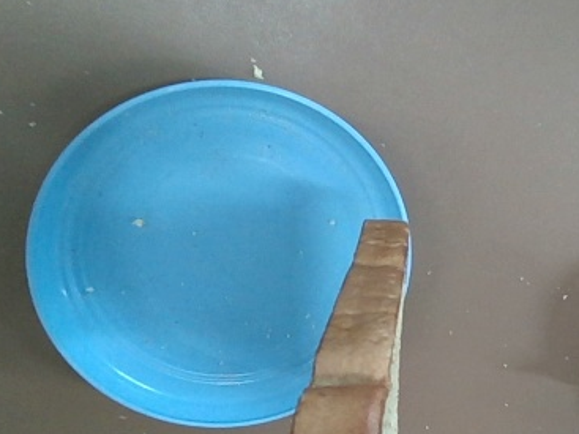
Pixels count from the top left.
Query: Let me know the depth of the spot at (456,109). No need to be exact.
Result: 35cm
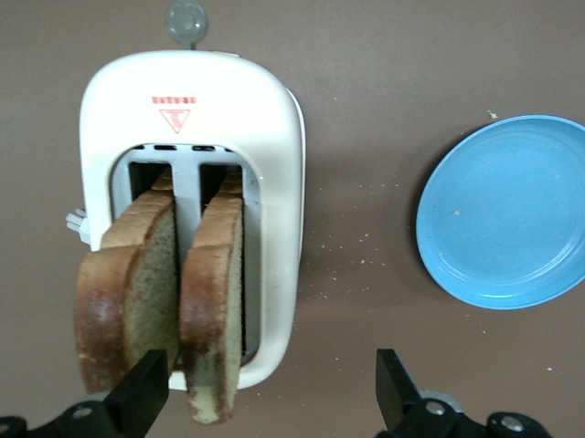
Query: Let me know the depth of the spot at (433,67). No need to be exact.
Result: 33cm
